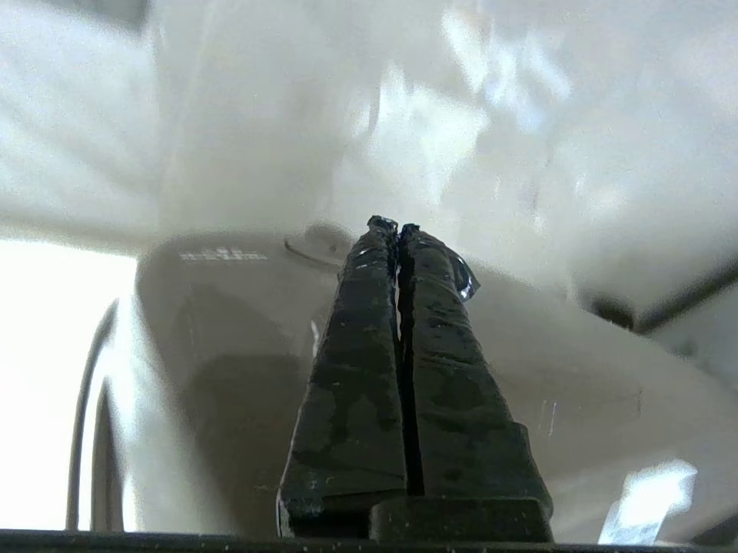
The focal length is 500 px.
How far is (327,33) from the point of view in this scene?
0.374 m

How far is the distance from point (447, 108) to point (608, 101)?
0.493ft

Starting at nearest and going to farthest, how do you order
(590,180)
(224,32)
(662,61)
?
(224,32) < (662,61) < (590,180)

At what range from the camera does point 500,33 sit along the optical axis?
0.399 metres

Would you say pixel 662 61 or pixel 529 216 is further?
pixel 529 216

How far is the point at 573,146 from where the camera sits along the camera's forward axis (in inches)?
19.72

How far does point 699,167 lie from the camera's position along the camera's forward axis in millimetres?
553

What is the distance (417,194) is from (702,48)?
268 mm

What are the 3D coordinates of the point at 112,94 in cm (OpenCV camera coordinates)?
(-19.8, -14.1, 38.0)

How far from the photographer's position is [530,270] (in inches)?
25.88

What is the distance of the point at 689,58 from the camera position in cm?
44.7

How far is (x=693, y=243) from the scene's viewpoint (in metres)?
0.666

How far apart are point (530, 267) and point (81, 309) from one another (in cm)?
51.1

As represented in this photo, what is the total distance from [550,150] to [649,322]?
41.9 cm

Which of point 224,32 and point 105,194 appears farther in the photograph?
point 105,194

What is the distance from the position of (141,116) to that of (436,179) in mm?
273

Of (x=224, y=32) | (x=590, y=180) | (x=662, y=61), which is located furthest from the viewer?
(x=590, y=180)

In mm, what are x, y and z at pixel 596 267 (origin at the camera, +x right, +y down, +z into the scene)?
(296, -11, 673)

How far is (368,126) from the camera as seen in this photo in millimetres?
443

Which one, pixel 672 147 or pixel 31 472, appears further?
pixel 672 147

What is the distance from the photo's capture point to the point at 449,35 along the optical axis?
15.44 inches

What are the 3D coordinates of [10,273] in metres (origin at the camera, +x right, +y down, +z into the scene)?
(-0.319, -0.002, 0.432)

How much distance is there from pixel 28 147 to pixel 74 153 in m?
0.034
